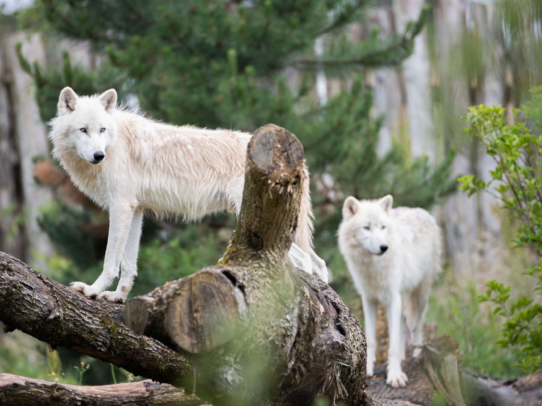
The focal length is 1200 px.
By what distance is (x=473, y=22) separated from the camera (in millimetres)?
4962

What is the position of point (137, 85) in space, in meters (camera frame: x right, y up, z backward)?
(-2.24, 1.97, -20.11)

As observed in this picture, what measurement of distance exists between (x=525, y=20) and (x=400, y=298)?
9.38m

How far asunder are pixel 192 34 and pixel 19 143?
719 cm

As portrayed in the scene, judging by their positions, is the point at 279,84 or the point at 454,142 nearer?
the point at 454,142

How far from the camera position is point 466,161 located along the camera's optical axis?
114ft

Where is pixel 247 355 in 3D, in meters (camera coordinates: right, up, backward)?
(-0.12, -0.80, -6.31)

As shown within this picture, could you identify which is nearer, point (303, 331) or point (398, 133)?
point (303, 331)

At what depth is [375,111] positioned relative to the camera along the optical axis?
1517 inches

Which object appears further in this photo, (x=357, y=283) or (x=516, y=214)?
(x=357, y=283)

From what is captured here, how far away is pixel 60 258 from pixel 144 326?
20959 mm

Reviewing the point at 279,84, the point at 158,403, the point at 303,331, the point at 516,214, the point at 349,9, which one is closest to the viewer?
the point at 303,331

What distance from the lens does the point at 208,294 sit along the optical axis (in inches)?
228

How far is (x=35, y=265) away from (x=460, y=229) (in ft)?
44.7

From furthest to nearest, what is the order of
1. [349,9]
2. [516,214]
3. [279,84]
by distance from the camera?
[349,9]
[279,84]
[516,214]

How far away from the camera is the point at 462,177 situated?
10.7m

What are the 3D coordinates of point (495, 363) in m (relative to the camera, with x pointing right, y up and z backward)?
(2.88, -2.06, -15.48)

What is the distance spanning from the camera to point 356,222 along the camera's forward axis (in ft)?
44.9

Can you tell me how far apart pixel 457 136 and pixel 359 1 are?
16329mm

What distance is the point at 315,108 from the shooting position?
69.9ft

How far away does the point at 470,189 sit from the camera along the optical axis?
10.9m

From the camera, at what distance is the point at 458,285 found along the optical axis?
2041cm

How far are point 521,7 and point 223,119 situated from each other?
14466mm
